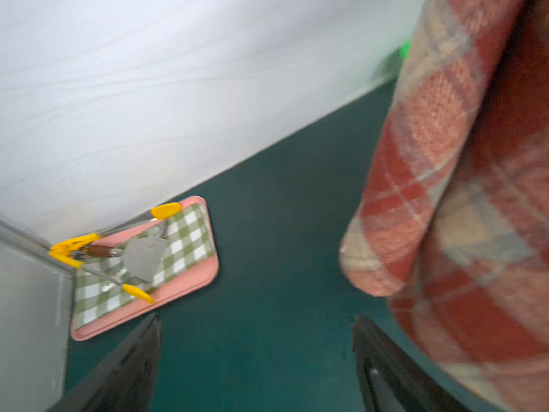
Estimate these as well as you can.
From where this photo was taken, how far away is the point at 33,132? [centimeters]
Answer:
37.2 centimeters
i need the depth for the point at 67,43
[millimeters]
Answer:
330 millimeters
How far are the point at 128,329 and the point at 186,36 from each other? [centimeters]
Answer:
51.7 centimeters
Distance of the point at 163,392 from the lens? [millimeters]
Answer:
353 millimeters
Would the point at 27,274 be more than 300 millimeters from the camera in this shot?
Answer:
Yes
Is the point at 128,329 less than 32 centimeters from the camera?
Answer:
No
